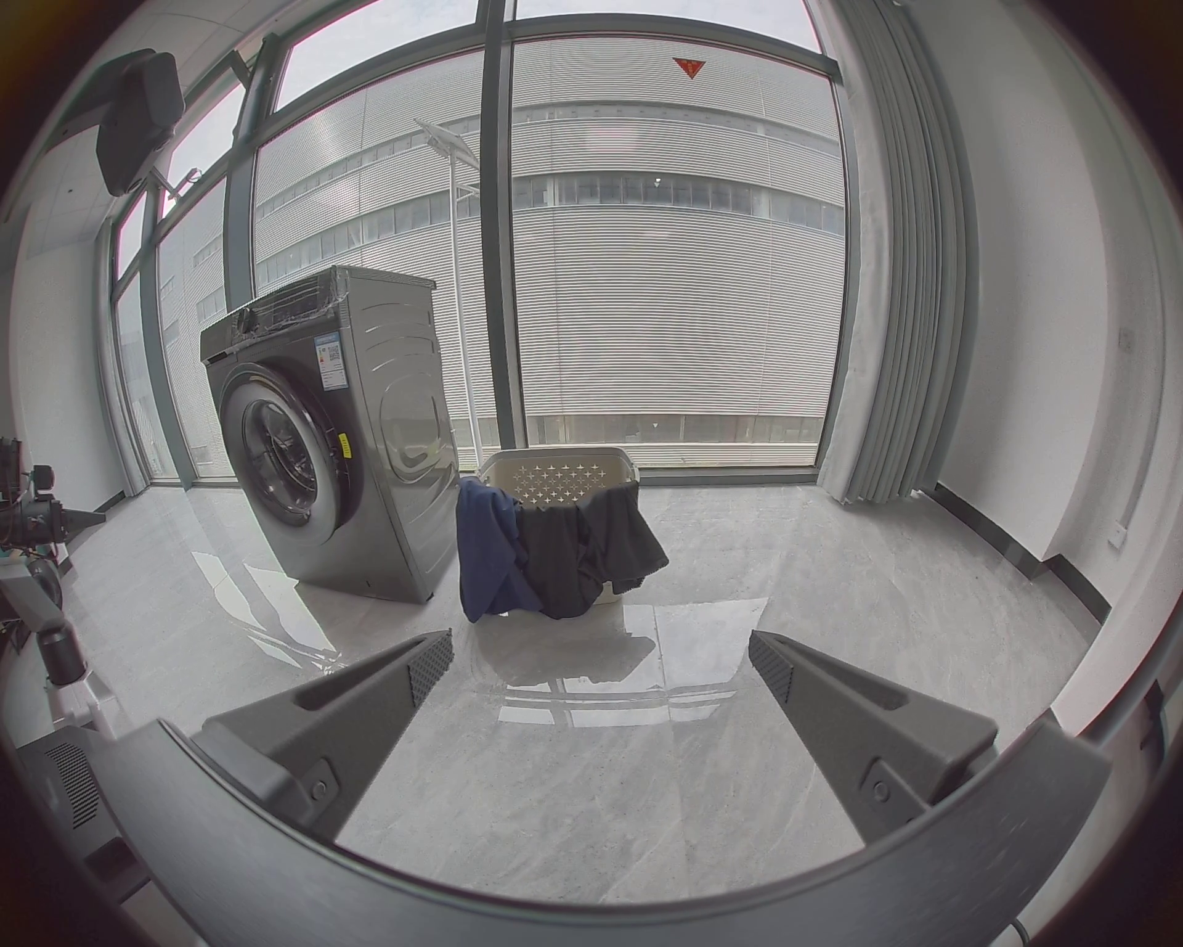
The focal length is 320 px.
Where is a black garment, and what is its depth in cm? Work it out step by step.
Pixel: (589, 544)
Edge pixels: (524, 572), (646, 524)
Span in the image = sqrt((646 - 524)^2 + (572 - 524)^2) = 131 px
True span ≈ 28.4 cm
Distance = focal length * true span / span in the image = 320 * 28.4 / 131 = 69.4 cm
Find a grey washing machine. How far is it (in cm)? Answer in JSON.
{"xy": [326, 373], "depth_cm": 50.5}
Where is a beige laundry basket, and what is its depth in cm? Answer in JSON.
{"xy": [561, 475], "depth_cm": 89.6}
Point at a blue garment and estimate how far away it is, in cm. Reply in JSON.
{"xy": [495, 587], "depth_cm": 66.3}
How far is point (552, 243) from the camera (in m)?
1.063
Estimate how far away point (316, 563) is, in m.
0.745
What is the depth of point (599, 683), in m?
0.604
